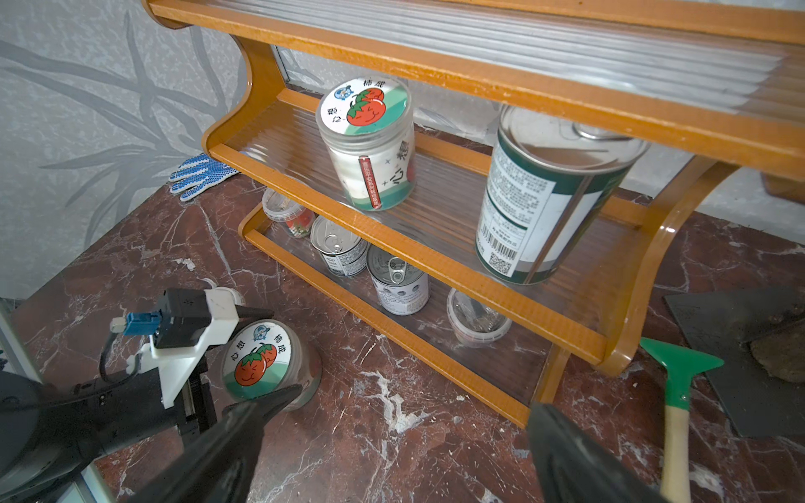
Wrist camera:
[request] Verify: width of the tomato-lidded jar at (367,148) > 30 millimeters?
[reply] Yep.
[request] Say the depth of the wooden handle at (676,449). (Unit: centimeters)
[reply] Depth: 27.2 centimeters.
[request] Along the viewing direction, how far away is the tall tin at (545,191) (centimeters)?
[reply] I'd estimate 15.1 centimeters.
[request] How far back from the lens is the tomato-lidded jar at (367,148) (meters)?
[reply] Close to 0.230 meters.
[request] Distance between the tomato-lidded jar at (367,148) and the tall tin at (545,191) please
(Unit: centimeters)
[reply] About 13.8 centimeters.
